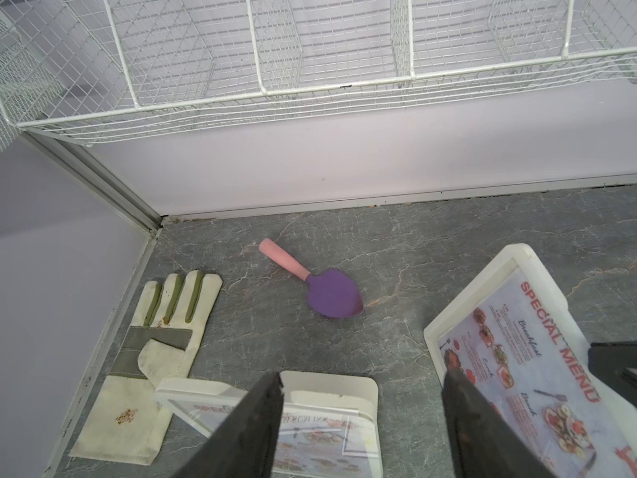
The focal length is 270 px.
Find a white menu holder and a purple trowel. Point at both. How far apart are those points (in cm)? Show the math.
White menu holder: pixel (327, 445), depth: about 21.8 cm
Purple trowel: pixel (335, 301), depth: about 43.4 cm
Gap across the image: about 6.1 cm
Depth gap = 43.4 - 21.8 = 21.6 cm
Distance = sqrt(gap across the image^2 + depth gap^2) = sqrt(6.1^2 + 21.6^2) = 22.4 cm
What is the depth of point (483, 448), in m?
0.065
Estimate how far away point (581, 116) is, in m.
0.429
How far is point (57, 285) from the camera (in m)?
0.436
